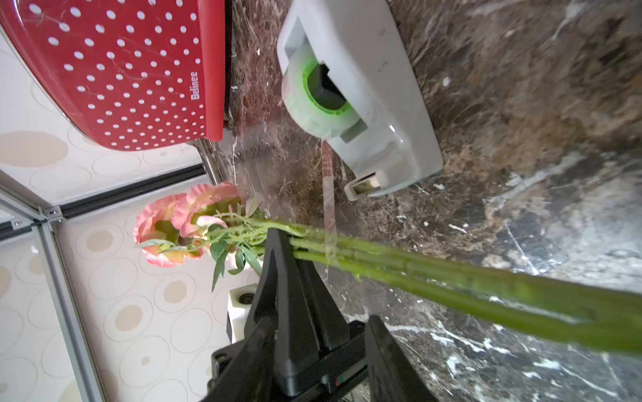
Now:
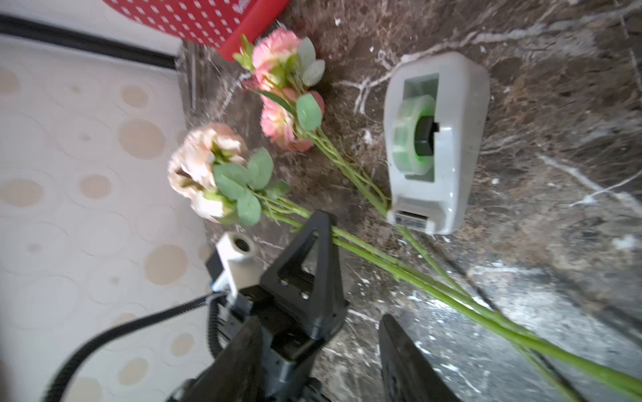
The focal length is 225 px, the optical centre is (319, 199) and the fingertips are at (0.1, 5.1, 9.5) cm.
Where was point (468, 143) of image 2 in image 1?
[377, 59]
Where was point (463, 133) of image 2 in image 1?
[350, 51]
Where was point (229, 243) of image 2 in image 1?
[230, 302]
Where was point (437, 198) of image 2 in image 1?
[386, 142]
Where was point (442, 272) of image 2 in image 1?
[458, 231]
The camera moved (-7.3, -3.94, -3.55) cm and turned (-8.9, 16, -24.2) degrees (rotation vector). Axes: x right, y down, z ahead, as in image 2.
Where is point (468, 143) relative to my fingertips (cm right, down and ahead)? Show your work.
Same point in image 1: (377, 59)
Lens distortion: small
Without the rotation = (377, 59) rotated by (8.9, -16, 24.2) degrees = (378, 44)
Parallax in y = 44 - 143 = -99 px
Pixels from centre = 44 - 199 = -155 px
Depth = (focal length * move down - pixels from centre * move ahead) / parallax = (225 * (-3.94) - (-155) * (-3.55)) / (-99) = (-886.5 - 550.25) / (-99) = -1436.75 / (-99) = 14.5 cm
Right of the camera ≈ 9.6 cm
Down from the camera ≈ -3.4 cm
From the fingertips = (right, down, depth) - fingertips = (9.6, -3.4, 14.5) - (0.1, 5.1, 9.5) = (9.5, -8.5, 5.0) cm
Between the fingers? no
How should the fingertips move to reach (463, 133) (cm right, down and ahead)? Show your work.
Same point in image 1: (350, 51)
Lens distortion: small
Without the rotation = (350, 51) rotated by (8.9, -16, 24.2) degrees = (359, 19)
Parallax in y = 19 - 133 = -114 px
Pixels from centre = 19 - 199 = -180 px
Depth = (focal length * move down - pixels from centre * move ahead) / parallax = (225 * (-3.94) - (-180) * (-3.55)) / (-114) = (-886.5 - 639) / (-114) = -1525.5 / (-114) = 13.4 cm
Right of the camera ≈ 8.6 cm
Down from the camera ≈ -3.7 cm
From the fingertips = (right, down, depth) - fingertips = (8.6, -3.7, 13.4) - (0.1, 5.1, 9.5) = (8.5, -8.8, 3.9) cm
Between the fingers? no
